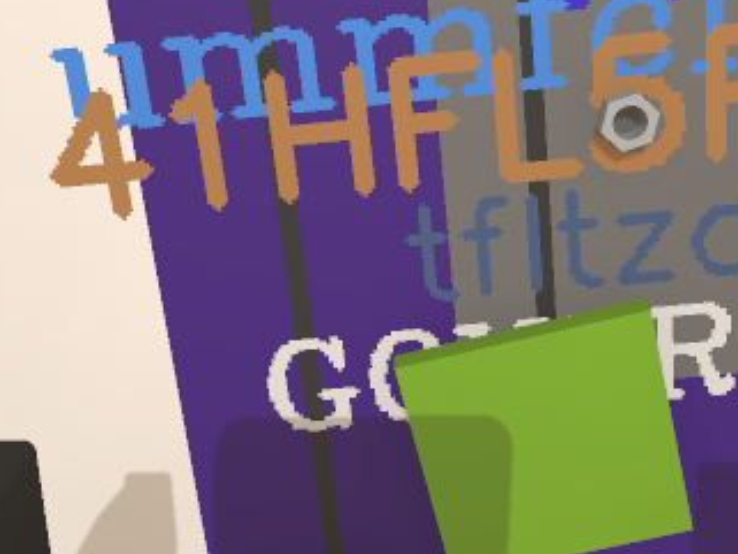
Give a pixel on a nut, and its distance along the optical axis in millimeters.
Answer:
(642,129), 170 millimeters

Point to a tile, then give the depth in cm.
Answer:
(546, 440), 19.2 cm

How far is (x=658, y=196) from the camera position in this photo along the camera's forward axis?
178 mm

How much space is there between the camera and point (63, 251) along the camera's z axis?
18.5 centimetres

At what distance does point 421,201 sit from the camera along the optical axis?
17.9 cm

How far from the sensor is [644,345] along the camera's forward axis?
0.184 meters

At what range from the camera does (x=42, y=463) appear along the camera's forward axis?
0.203 m

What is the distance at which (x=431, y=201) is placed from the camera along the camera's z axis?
179mm

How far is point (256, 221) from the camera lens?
0.182 m
